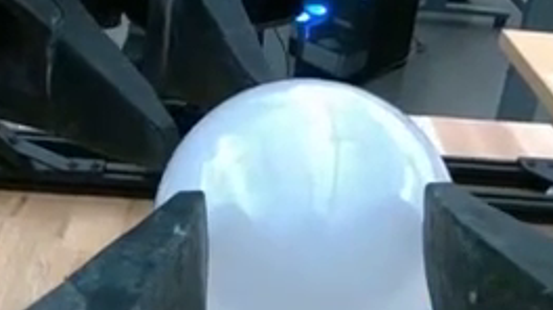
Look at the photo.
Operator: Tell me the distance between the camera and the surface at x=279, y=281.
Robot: ~11.4 cm
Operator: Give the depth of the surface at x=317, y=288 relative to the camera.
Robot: ~11.4 cm
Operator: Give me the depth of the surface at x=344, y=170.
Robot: ~11.8 cm
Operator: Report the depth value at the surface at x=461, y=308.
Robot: ~9.3 cm
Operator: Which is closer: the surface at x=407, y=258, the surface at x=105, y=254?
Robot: the surface at x=105, y=254
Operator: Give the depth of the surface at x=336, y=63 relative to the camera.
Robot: ~233.3 cm
